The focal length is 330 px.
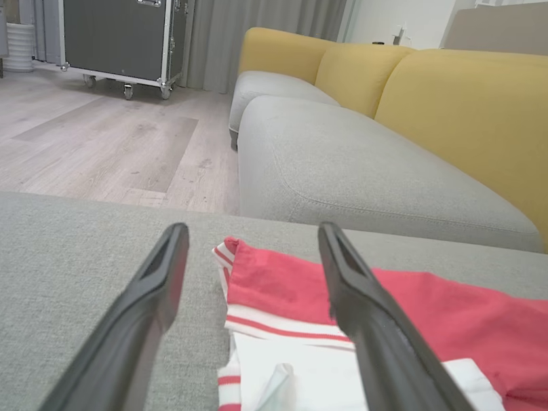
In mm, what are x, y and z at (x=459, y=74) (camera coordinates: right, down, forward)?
(594, -422, 1092)

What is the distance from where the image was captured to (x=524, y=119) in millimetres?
822

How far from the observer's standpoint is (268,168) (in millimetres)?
721

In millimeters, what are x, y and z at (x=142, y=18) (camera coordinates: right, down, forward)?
(-876, -1246, 2125)

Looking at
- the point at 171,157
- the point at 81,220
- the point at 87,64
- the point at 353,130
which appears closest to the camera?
the point at 81,220

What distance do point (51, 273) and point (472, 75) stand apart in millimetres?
1198

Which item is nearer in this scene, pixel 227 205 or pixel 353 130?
pixel 353 130

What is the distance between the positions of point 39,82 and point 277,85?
1797 millimetres

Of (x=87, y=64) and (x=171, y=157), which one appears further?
(x=87, y=64)

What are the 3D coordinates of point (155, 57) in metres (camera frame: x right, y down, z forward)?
(-0.824, -1.035, 2.245)

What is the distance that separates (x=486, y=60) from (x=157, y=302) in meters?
1.256

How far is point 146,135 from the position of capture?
1.713 meters

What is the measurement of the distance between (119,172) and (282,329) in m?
1.230

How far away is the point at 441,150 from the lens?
1.096 m

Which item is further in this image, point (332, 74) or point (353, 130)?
point (332, 74)

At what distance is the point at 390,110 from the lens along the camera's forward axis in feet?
4.830

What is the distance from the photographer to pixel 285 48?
2.574m

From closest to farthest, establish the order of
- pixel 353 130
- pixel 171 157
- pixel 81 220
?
pixel 81 220 → pixel 353 130 → pixel 171 157

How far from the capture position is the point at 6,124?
56.99 inches

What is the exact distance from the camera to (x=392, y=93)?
148.7 centimetres

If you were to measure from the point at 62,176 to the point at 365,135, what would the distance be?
103.0cm

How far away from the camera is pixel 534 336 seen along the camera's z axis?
0.770 feet

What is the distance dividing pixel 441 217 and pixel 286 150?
0.342 meters
